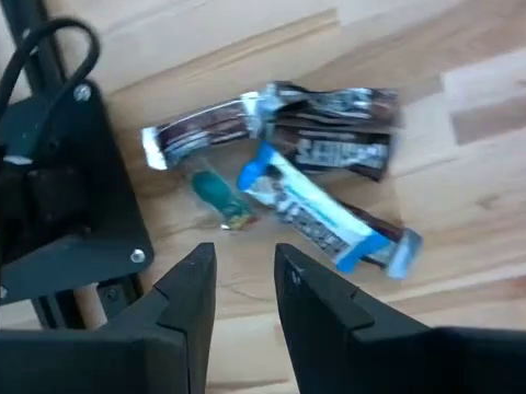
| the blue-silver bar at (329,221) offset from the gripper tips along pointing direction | 0.090 m |
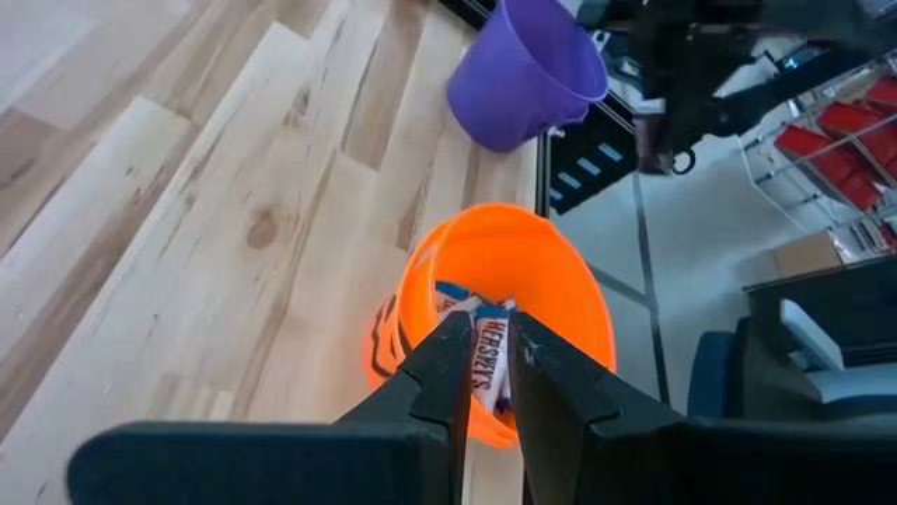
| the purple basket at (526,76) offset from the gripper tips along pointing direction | 0.351 m |
